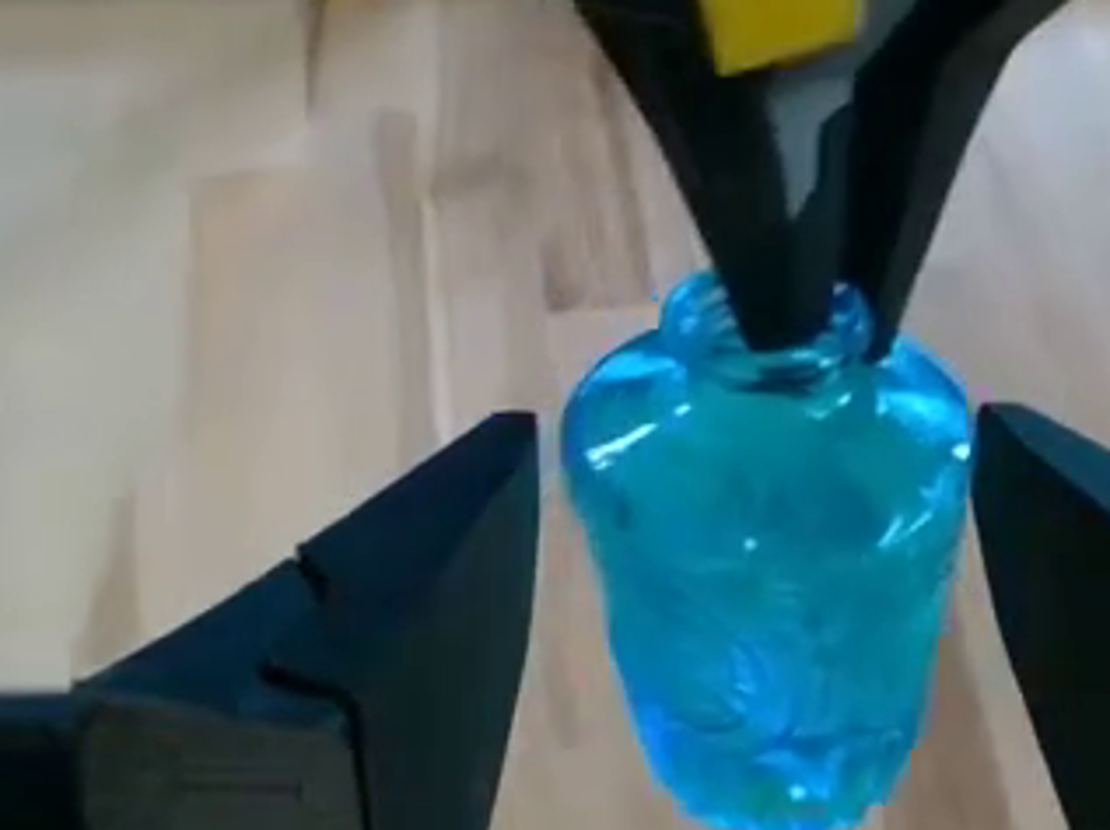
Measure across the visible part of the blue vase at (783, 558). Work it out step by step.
Physical size ≈ 5.6 cm
Edge pixels: (597, 558), (954, 558)
Size in the image = 954 - 597 = 357 px
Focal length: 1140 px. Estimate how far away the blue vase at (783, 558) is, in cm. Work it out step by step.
Depth = focal length · physical size / size in the image = 1140 · 5.6 / 357 = 17.9 cm
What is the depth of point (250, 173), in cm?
45.3
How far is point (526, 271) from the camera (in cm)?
44.6
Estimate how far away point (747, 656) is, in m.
0.17
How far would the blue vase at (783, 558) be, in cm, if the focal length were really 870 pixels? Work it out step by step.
Depth = focal length · physical size / size in the image = 870 · 5.6 / 357 = 13.6 cm
